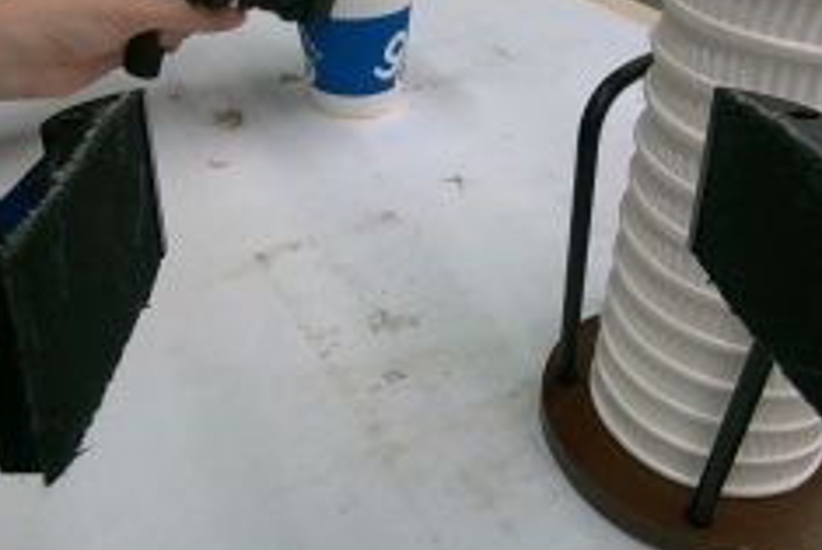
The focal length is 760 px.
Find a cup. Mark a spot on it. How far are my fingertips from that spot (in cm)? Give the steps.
Where the fingertips would meet: at (426, 236), depth ~ 11.2 cm
Cup: at (355, 47), depth ~ 44.4 cm
Forward = object depth - fingertip depth = 44.4 - 11.2 = 33.2 cm
Right of the fingertips ~ -1.5 cm
Down from the fingertips ~ -8.6 cm
Total distance = sqrt(forward**2 + right**2 + down**2) = sqrt(33.2**2 + (-1.5)**2 + (-8.6)**2) = 34.3 cm
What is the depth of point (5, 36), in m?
0.389
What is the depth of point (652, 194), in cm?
21.4
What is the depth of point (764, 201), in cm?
9.5
